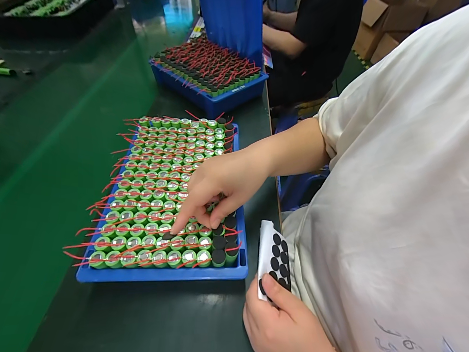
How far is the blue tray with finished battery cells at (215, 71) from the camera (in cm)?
58.2
